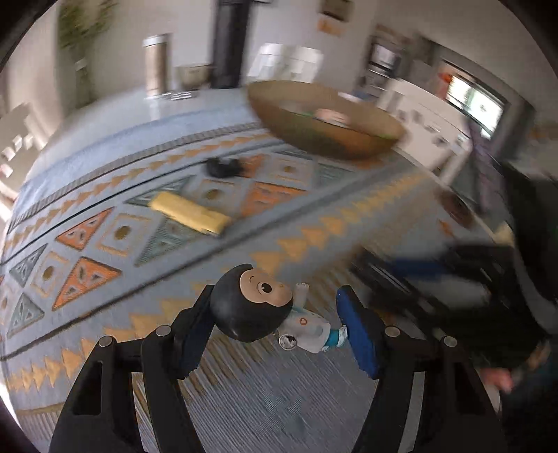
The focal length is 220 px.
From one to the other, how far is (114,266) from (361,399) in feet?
0.690

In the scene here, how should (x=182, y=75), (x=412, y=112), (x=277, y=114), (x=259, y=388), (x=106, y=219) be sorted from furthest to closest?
(x=412, y=112) > (x=182, y=75) > (x=277, y=114) > (x=106, y=219) > (x=259, y=388)

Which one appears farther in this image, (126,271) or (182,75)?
(182,75)

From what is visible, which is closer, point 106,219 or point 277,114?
point 106,219

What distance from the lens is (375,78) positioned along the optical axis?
9.901 feet

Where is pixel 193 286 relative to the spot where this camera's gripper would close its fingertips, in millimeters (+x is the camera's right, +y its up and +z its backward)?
(-60, -4, -12)

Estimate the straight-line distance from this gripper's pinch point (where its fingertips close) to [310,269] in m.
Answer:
0.046

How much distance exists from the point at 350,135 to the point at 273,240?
138 millimetres

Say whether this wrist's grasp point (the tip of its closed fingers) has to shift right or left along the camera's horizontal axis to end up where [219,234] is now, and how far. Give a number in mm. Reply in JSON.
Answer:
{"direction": "left", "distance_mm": 48}

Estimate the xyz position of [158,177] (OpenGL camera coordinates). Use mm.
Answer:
(-135, 63, -214)

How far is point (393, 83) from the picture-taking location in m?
0.566

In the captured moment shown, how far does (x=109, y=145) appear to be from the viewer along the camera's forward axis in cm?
25.4

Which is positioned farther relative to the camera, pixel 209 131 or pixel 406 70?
pixel 406 70

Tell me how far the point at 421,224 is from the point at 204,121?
0.375 meters

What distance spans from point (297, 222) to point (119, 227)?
6.76 inches

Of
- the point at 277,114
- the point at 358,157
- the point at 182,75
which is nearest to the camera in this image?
the point at 277,114

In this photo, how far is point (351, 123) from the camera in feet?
1.203

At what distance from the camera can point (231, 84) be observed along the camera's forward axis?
51.2 cm

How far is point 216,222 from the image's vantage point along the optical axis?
16.9cm

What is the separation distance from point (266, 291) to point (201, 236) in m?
0.100

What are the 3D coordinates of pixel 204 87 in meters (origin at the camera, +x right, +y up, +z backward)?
(-0.218, 0.440, -0.513)

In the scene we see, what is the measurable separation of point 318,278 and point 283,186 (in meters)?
0.112

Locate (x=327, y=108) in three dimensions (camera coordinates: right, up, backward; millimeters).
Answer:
(104, 253, -375)

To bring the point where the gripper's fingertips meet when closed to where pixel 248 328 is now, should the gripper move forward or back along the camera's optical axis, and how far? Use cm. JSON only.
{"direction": "back", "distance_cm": 4.3}

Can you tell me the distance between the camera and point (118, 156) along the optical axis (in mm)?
236

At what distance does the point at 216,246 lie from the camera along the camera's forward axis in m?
0.168

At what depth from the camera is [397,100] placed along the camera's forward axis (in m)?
0.588
